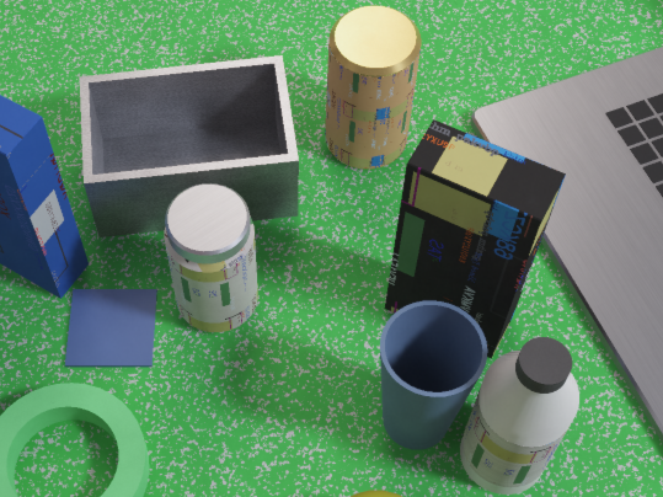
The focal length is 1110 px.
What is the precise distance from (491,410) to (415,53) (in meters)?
0.269

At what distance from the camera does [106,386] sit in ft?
2.590

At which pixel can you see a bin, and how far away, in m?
(187, 133), 0.903 m

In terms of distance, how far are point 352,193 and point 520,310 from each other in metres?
0.159

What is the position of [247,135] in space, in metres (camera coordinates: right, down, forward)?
(-0.068, -0.091, 0.904)

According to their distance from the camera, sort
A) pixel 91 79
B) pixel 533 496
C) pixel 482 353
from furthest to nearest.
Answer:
pixel 91 79 > pixel 533 496 > pixel 482 353

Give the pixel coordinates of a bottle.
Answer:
[519,416]

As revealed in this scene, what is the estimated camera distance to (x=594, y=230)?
85.5 cm

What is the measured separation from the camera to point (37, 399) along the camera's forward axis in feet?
2.484

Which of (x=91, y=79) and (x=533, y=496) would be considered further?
(x=91, y=79)

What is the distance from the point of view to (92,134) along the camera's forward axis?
826 mm

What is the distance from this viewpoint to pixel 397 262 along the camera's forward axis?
0.766 m

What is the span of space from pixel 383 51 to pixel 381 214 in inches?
5.35

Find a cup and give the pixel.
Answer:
[428,363]

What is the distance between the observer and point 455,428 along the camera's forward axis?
782 millimetres

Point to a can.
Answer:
(370, 85)

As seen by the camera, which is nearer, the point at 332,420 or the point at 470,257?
the point at 470,257

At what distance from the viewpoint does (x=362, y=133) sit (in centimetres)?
84.9

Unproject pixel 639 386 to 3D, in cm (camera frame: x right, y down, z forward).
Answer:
(21.3, 9.6, 79.0)

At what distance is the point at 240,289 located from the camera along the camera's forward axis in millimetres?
769

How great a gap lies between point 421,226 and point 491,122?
0.719ft
